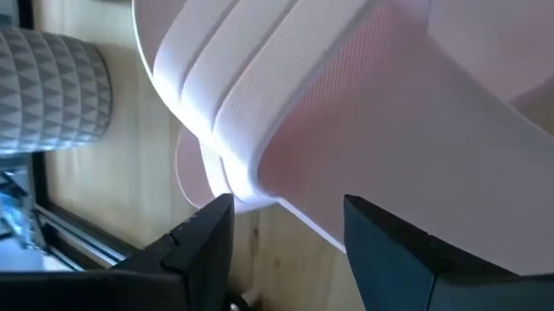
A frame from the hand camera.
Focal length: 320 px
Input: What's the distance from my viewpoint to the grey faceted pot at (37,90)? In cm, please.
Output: around 29.0cm
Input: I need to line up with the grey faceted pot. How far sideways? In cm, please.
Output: 22.0cm left
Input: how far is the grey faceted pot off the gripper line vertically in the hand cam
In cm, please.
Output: 1.3cm up
